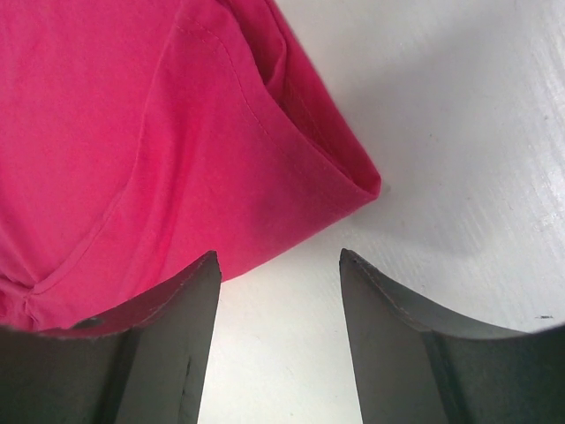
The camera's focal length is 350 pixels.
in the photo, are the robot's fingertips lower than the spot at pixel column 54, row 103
yes
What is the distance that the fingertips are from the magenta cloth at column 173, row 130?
about 0.094 meters
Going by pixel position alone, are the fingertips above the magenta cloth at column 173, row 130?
no
